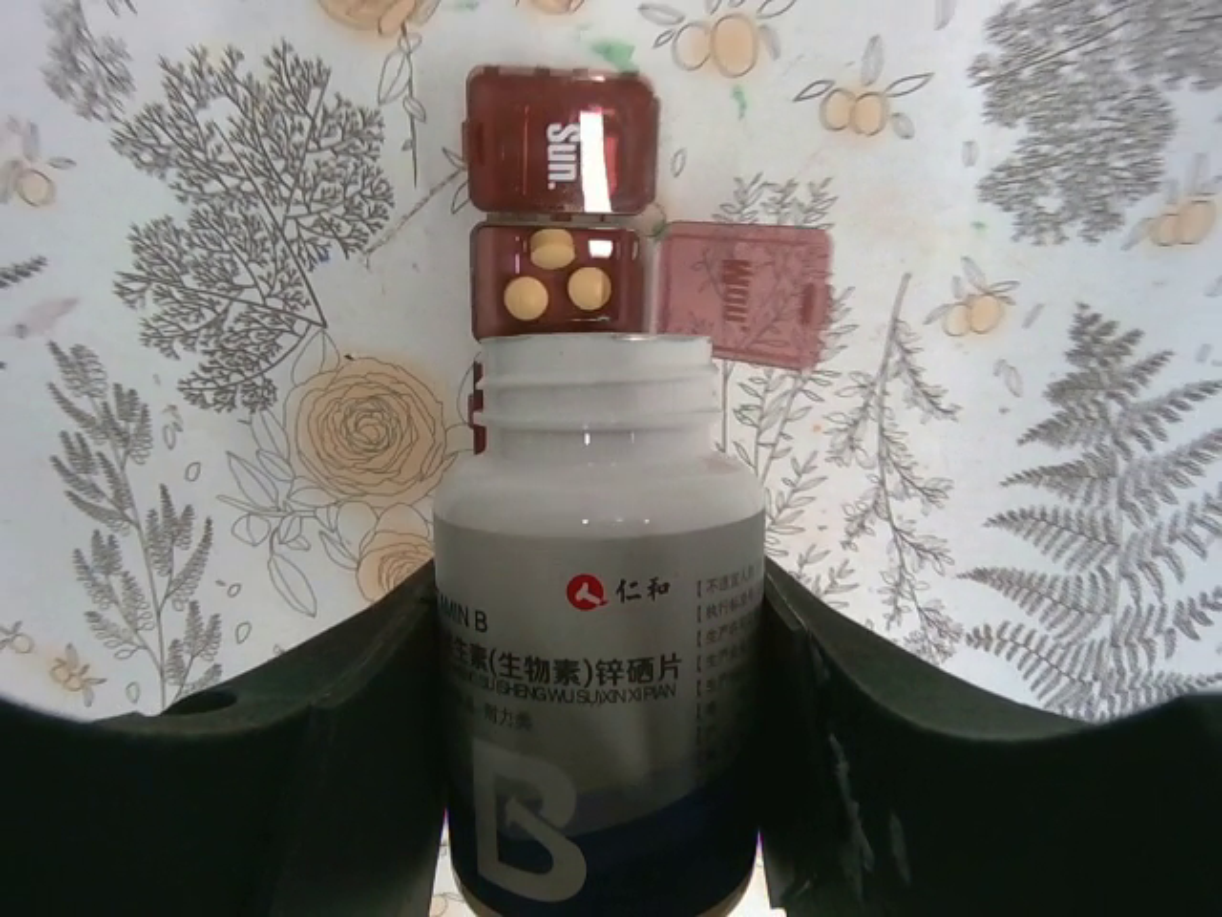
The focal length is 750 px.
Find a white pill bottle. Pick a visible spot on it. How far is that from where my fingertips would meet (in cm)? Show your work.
Where the fingertips would meet: pixel (604, 563), depth: about 14.9 cm
White pill bottle: pixel (600, 539), depth: about 9.2 cm
Forward = object depth - fingertip depth = 9.2 - 14.9 = -5.7 cm
Right of the fingertips: about 0.0 cm
Down from the fingertips: about -1.0 cm
Straight-line distance = sqrt(forward^2 + right^2 + down^2) = sqrt((-5.7)^2 + 0.0^2 + (-1.0)^2) = 5.8 cm
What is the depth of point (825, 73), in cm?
17.6
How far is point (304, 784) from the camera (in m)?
0.067
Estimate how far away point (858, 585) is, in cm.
22.2
